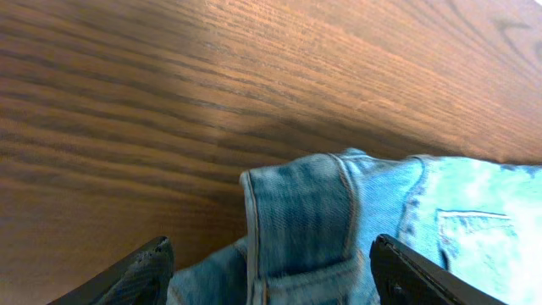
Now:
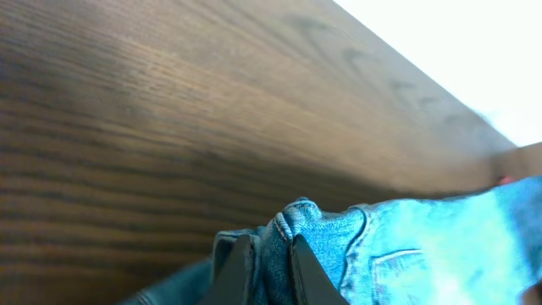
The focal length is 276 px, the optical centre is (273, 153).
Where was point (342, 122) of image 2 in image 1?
[432, 67]
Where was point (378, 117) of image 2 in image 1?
[478, 63]
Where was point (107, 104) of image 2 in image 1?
[187, 40]
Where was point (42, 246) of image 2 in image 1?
[138, 169]
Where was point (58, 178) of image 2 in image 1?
[147, 109]
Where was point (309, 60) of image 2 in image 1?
out of view
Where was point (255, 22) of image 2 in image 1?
out of view
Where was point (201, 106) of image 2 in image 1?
[277, 44]
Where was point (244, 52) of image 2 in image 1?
out of view
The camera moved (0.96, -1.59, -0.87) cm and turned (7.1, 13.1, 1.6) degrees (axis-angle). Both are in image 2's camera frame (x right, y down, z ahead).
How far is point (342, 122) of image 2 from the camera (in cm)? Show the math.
Match in image 1: (432, 67)
Lens distortion: small
Without the rotation = (432, 67) rotated by (-7.1, -13.1, -1.6) degrees = (352, 106)
Parallax in y = 106 - 122 = -16 px
Pixels from centre = 106 - 153 = -47 px
Depth = (focal length * move down - pixels from centre * move ahead) / parallax = (276 * (-1.59) - (-47) * (-0.87)) / (-16) = (-438.84 - 40.89) / (-16) = -479.73 / (-16) = 30.0 cm
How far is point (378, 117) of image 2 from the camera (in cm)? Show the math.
Match in image 1: (478, 63)
Lens distortion: small
Without the rotation = (478, 63) rotated by (-7.1, -13.1, -1.6) degrees = (387, 104)
Parallax in y = 104 - 117 = -13 px
Pixels from centre = 104 - 153 = -49 px
Depth = (focal length * move down - pixels from centre * move ahead) / parallax = (276 * (-1.59) - (-49) * (-0.87)) / (-13) = (-438.84 - 42.63) / (-13) = -481.47 / (-13) = 37.0 cm
